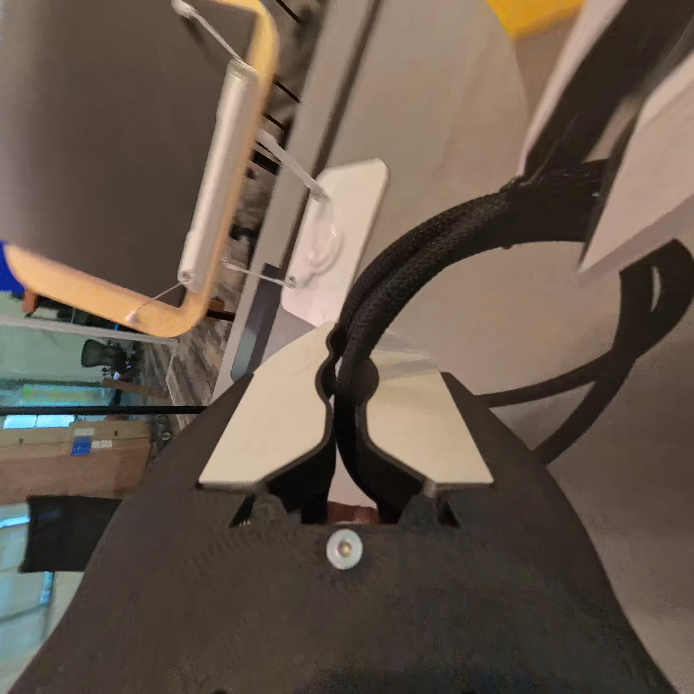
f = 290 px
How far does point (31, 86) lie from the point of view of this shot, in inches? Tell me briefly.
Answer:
11.9 inches, roughly.
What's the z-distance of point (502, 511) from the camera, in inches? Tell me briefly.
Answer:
Around 2.3 inches.
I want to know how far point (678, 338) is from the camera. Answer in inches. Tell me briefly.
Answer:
About 6.4 inches.
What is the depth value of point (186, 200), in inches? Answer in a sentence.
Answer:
I'd estimate 11.4 inches.
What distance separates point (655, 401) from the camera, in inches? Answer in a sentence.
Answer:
It's 6.5 inches away.
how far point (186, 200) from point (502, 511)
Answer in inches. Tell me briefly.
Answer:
approx 13.7 inches
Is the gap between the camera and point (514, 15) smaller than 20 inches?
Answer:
Yes.
